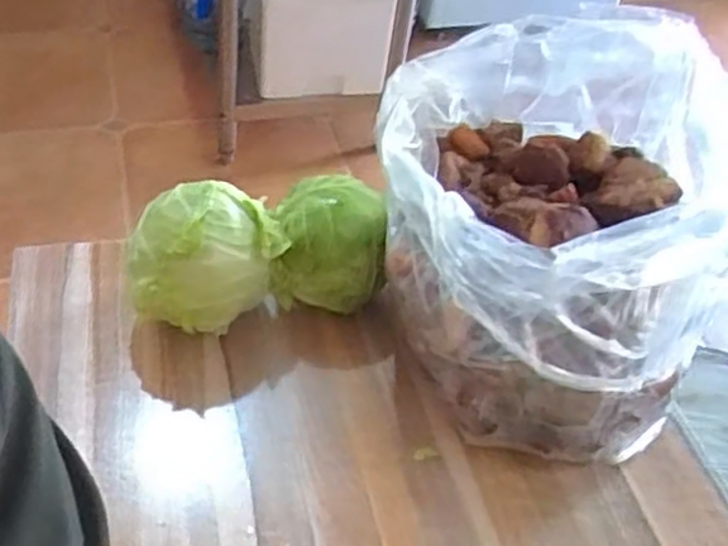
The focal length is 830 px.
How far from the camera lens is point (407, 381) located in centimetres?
75.1

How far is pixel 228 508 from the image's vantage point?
0.655m

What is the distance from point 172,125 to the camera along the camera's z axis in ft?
8.407

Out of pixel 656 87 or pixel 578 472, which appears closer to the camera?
pixel 578 472

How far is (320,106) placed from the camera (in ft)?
7.756

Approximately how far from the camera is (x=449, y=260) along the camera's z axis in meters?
0.613

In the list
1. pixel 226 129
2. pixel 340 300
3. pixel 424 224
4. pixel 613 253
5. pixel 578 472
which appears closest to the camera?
pixel 613 253

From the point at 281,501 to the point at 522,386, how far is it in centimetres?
21.1

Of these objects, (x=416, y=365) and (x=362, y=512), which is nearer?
(x=362, y=512)

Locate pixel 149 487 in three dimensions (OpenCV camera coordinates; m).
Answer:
(-0.176, 0.176, 0.658)

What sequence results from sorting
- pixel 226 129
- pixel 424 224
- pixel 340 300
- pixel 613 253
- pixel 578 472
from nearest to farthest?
1. pixel 613 253
2. pixel 424 224
3. pixel 578 472
4. pixel 340 300
5. pixel 226 129

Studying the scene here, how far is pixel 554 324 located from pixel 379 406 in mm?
183

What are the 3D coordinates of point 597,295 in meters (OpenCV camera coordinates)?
(0.163, 0.016, 0.624)

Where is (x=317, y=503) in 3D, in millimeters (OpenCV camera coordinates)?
(-38, 187, 669)

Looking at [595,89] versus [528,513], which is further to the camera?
[595,89]

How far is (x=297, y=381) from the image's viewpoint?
760mm

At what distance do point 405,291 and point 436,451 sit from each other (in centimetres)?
14.1

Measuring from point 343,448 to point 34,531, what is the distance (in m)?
0.378

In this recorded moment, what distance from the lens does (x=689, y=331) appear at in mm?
680

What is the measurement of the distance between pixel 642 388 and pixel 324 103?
180.9cm

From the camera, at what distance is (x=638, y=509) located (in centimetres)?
71.0

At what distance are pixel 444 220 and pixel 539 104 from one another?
0.328 meters

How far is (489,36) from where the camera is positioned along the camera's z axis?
77.4 centimetres
